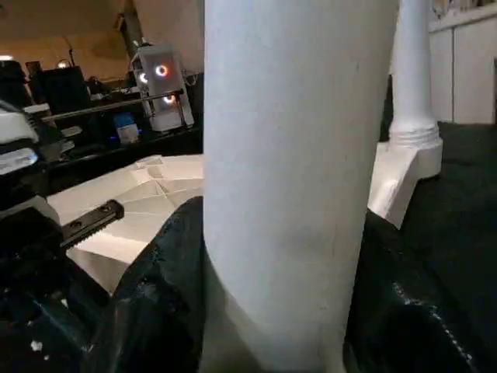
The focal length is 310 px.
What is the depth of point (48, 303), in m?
0.167
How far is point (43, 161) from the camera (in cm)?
16.8
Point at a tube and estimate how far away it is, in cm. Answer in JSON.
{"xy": [295, 155], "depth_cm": 5.9}
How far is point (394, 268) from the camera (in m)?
0.068
